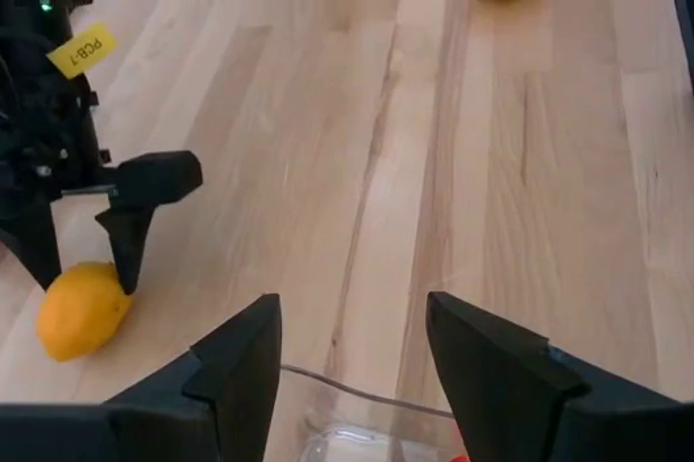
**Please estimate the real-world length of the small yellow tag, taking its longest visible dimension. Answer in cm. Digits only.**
3.9

